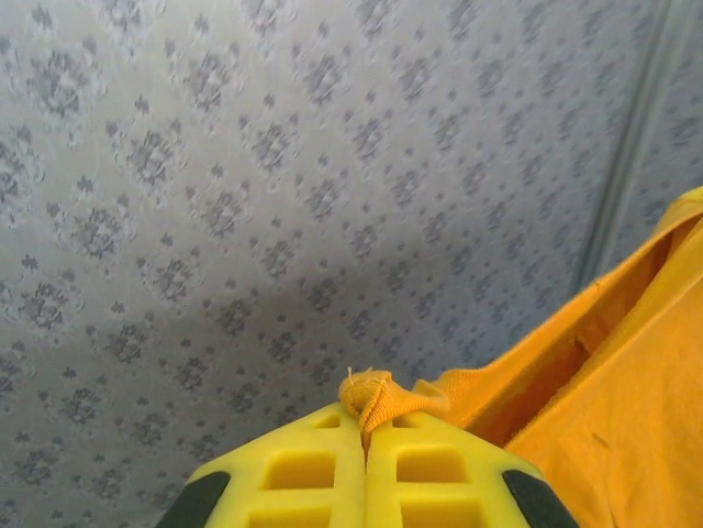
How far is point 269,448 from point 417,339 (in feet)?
2.095

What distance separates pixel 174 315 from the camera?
1.552 feet

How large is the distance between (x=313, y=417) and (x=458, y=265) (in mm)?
606

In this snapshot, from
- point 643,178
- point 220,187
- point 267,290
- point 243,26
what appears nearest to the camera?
point 243,26

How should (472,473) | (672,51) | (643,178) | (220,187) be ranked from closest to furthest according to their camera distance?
(472,473), (220,187), (672,51), (643,178)

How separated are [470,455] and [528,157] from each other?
2.123 feet

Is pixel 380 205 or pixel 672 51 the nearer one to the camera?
pixel 380 205

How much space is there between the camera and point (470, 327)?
2.454 feet

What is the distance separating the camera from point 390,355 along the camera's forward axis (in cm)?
67.7

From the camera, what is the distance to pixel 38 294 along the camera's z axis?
0.399m

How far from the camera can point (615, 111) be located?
689 mm

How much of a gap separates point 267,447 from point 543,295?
0.834 meters

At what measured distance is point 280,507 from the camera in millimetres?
58

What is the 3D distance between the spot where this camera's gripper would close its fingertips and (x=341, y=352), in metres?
0.537

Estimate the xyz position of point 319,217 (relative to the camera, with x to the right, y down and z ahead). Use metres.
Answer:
(-0.045, -0.056, 0.509)

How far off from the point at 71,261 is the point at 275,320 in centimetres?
22.9

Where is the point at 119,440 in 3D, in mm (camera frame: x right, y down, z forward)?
(-281, 208, 505)

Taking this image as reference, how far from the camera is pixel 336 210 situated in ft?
1.698

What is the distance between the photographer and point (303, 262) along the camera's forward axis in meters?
0.526

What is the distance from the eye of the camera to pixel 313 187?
490mm

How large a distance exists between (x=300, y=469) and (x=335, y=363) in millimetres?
565

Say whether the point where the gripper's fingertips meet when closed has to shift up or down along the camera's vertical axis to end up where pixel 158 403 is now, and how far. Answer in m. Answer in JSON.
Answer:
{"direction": "down", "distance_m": 0.130}

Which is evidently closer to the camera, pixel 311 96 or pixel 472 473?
pixel 472 473

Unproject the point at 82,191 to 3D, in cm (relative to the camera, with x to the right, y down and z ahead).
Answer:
(-24.5, -6.5, 38.1)

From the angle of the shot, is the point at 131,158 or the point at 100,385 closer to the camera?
the point at 131,158

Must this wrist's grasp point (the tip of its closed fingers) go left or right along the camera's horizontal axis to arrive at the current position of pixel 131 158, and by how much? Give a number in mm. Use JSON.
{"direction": "left", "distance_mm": 206}

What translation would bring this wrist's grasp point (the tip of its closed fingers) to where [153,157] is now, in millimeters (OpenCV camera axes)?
(-190, -134, 304)
